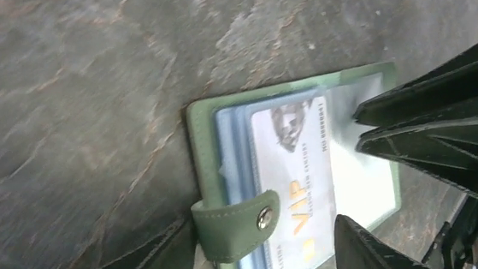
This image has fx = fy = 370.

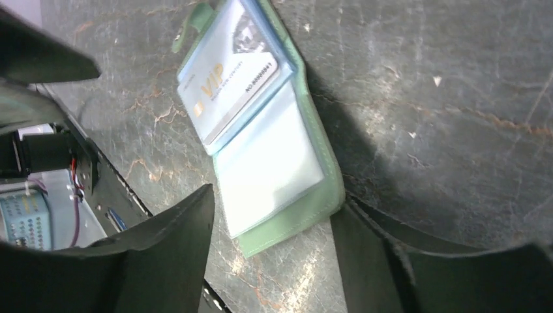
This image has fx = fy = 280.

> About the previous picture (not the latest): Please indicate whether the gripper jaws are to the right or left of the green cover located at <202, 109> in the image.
Right.
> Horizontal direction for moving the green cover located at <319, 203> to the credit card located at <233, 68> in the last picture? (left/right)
Left.
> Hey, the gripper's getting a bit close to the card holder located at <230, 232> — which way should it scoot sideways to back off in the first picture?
Right.
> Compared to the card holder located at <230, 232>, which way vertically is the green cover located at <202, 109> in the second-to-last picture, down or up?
Up.
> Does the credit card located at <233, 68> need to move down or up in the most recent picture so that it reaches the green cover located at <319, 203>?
Down.
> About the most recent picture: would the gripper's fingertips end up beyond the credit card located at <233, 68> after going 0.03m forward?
No.
